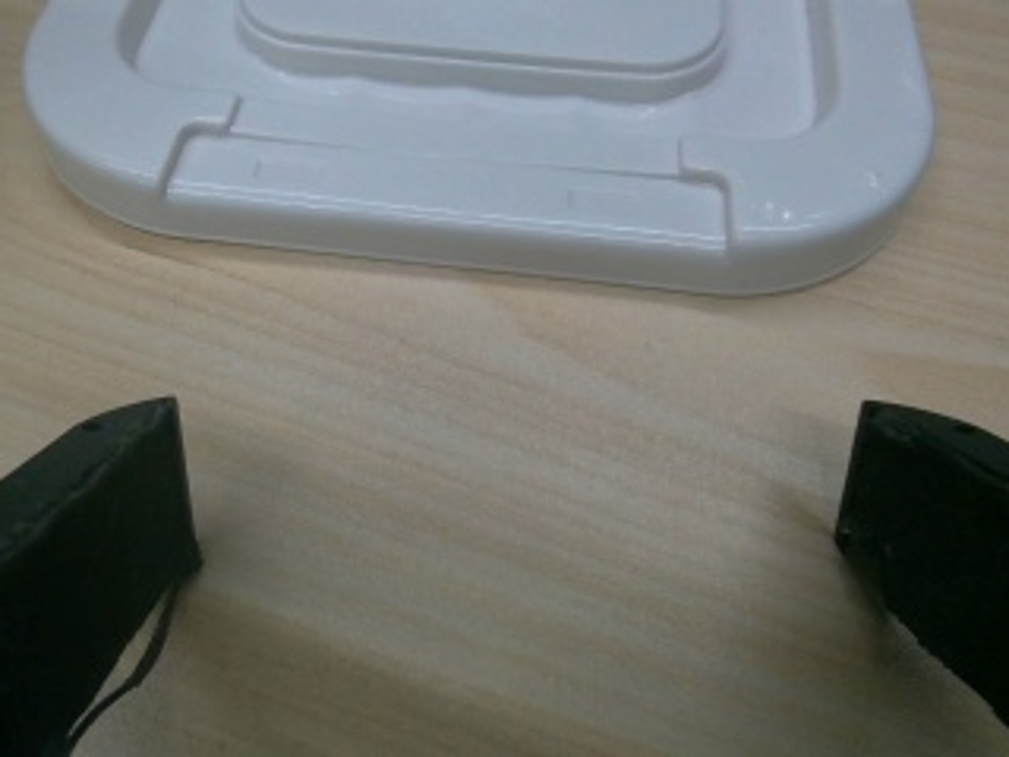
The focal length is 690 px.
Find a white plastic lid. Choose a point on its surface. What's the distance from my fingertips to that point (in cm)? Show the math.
Where the fingertips would meet: pixel (507, 418), depth ≈ 11.2 cm
White plastic lid: pixel (480, 134), depth ≈ 12.7 cm
Ahead = object depth - fingertip depth = 12.7 - 11.2 = 1.5 cm
Right of the fingertips ≈ -0.4 cm
Down from the fingertips ≈ -5.2 cm
Distance = √(ahead² + right² + down²) = √(1.5² + (-0.4)² + (-5.2)²) = 5.4 cm
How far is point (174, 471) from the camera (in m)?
0.08
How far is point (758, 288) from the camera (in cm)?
11.5
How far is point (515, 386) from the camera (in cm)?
10.9
